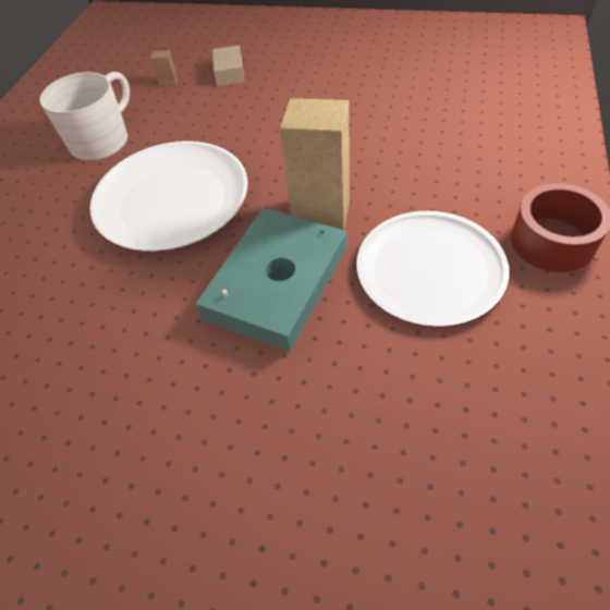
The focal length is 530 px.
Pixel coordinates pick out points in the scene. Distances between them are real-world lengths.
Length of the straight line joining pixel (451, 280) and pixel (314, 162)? roughly 203 mm
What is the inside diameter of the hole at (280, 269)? roughly 35 mm
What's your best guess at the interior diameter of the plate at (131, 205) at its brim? roughly 201 mm
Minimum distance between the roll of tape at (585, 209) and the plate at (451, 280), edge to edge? roughly 21 mm
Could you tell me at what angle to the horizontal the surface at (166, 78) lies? roughly 90°
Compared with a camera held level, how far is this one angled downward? roughly 54°
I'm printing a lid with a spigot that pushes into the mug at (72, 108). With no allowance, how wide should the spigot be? roughly 95 mm
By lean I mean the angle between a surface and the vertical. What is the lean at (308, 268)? roughly 90°
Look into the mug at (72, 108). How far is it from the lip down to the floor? roughly 78 mm
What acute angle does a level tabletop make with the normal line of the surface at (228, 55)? roughly 90°
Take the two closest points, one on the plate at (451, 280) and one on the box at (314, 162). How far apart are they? roughly 35 mm
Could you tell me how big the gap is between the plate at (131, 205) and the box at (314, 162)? roughly 67 mm
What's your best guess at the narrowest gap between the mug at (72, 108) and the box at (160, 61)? roughly 65 mm
